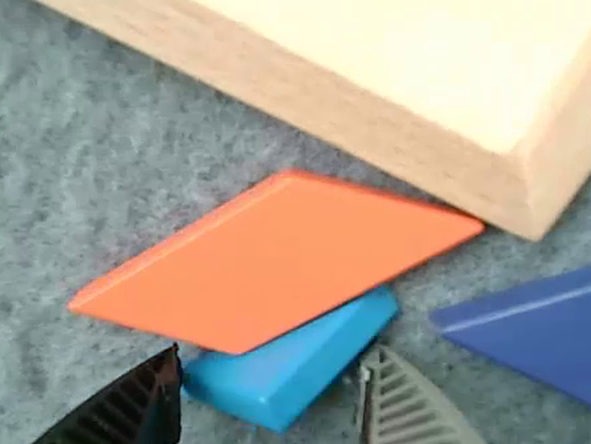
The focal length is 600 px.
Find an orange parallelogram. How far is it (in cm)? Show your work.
Pixel: (304, 240)
Edge pixels: (239, 195), (304, 322)
Span in pixels = √((304 - 239)² + (322 - 195)²) = 143 px
Real span ≈ 2.6 cm
Depth = focal length × real span / span in pixels = 600 × 2.6 / 143 = 10.9 cm
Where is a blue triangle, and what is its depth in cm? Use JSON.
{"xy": [565, 330], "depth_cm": 10.3}
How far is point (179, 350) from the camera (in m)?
0.126
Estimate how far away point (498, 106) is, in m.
0.098
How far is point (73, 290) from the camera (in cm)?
12.3
